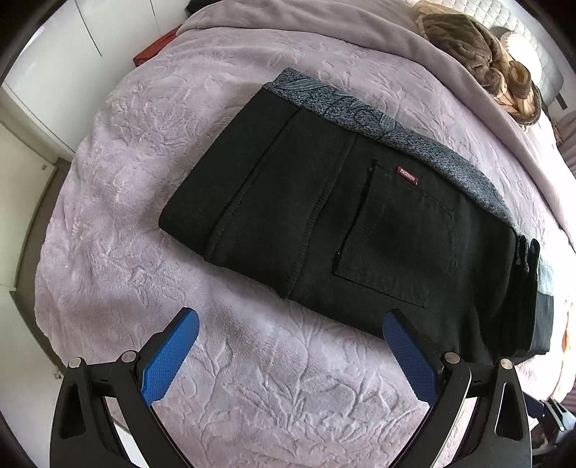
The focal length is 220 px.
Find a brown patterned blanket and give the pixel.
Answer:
(479, 65)

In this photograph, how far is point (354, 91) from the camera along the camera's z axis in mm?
196

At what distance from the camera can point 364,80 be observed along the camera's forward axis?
0.663ft

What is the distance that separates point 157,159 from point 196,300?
0.129 meters

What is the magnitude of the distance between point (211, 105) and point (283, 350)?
0.223m

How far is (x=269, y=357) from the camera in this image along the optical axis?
0.133m

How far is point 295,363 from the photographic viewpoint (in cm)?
13.4

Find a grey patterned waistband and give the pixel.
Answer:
[360, 112]

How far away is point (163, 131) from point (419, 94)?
1.042 feet

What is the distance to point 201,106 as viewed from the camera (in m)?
0.177

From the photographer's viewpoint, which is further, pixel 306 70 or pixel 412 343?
pixel 306 70

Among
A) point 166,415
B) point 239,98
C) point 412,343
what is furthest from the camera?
point 239,98

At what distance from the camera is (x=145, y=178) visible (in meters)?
0.158

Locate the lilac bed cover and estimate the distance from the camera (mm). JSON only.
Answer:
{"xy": [144, 180], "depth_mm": 157}

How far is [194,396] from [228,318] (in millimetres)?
68

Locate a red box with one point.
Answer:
(155,50)

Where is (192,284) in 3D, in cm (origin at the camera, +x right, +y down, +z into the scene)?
(-6.8, 2.8, 14.2)

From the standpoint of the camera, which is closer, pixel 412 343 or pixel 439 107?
pixel 412 343

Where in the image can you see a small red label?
(407, 175)

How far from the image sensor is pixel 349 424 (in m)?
0.124

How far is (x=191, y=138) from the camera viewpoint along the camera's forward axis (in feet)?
0.557

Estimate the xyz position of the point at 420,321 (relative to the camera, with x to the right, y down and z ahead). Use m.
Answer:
(0.102, 0.061, 0.143)
